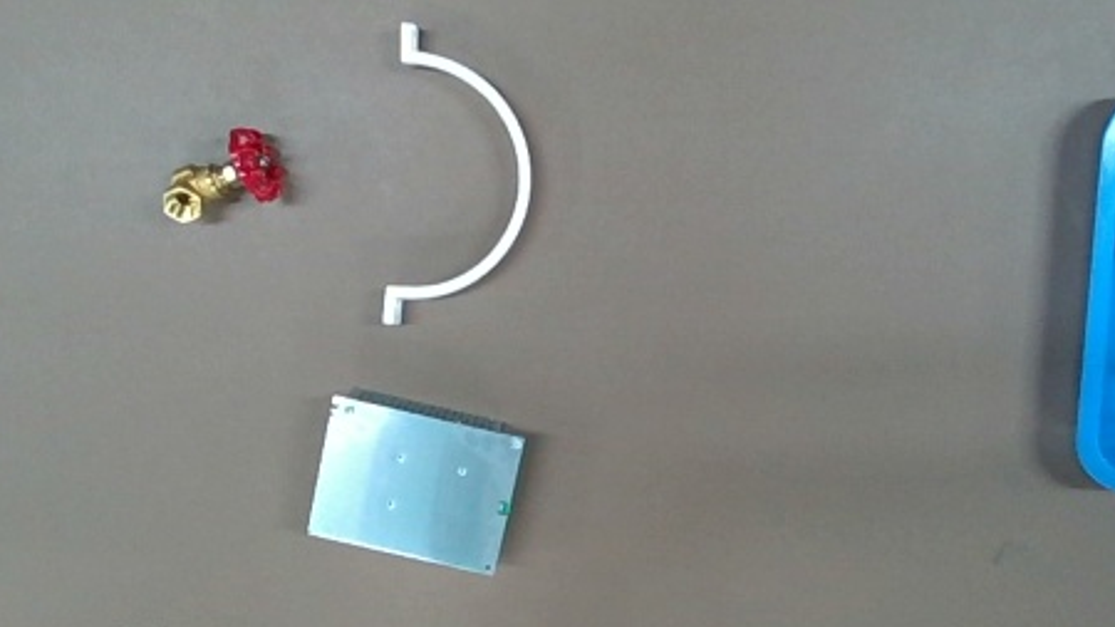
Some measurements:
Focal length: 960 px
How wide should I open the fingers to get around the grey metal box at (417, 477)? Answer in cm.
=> Looks like 12.9cm.
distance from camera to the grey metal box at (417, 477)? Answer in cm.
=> Roughly 64.2cm from the viewpoint.
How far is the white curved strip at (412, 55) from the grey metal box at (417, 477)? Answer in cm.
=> Close to 27.8cm.
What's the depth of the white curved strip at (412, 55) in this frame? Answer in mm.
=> I'd say 630mm.
